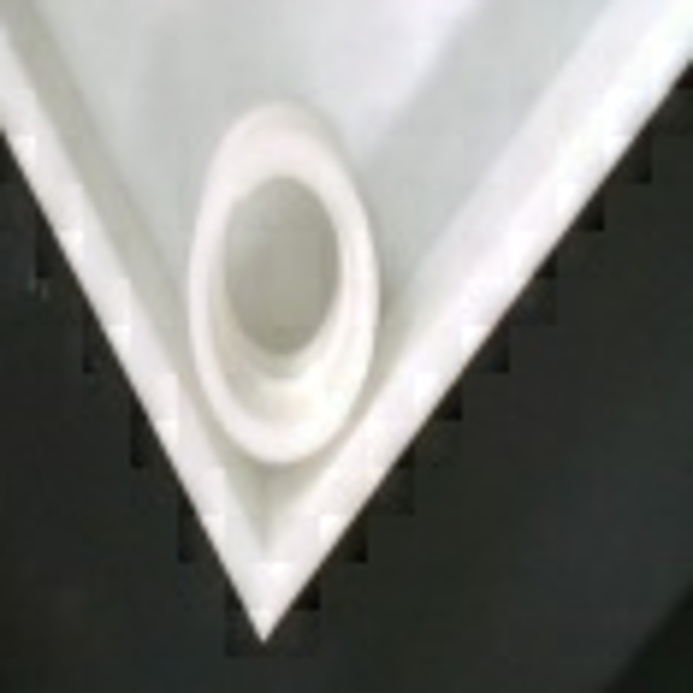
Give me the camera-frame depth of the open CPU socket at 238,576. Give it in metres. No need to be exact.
I can't spot any open CPU socket.
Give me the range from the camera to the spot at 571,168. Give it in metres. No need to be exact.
0.16 m
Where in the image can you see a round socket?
275,281
